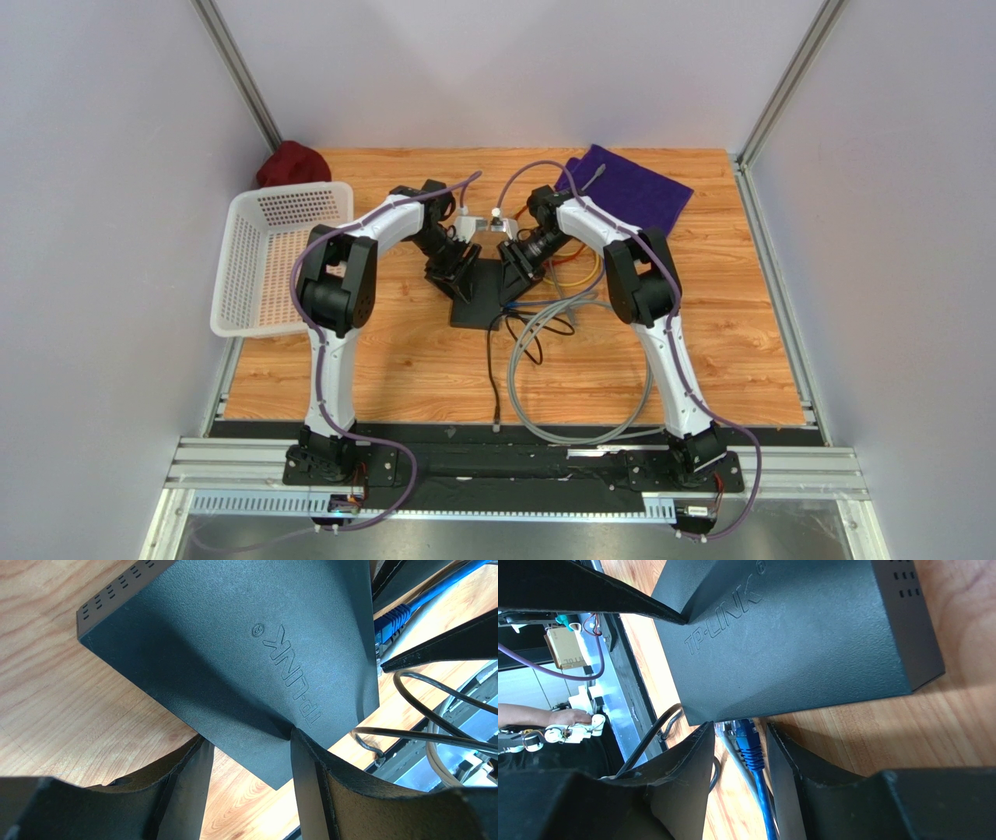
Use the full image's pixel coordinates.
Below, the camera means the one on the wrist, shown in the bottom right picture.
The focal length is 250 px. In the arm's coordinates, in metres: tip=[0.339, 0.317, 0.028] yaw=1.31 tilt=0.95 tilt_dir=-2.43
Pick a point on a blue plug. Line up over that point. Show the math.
Blue plug: pixel (748, 738)
Spot straight below the gripper: (742, 728)
Offset right in the picture ≈ 0.007 m
Offset up in the picture ≈ -0.003 m
Picture right, in the arm's axes = (cos(yaw), sin(yaw)) = (cos(1.31), sin(1.31)) = (0.258, 0.966)
Picture up, in the arm's axes = (-sin(yaw), cos(yaw)) = (-0.966, 0.258)
Move = offset right × picture right + offset up × picture up = 0.007 × (0.258, 0.966) + (-0.003) × (-0.966, 0.258) = (0.005, 0.006) m
Goal = tip + move = (0.339, 0.317) + (0.005, 0.006) = (0.344, 0.323) m
Distance to move = √(0.005² + 0.006²) = 0.008 m
Already lined up (within 0.02 m)? 0.008 < 0.02, so yes
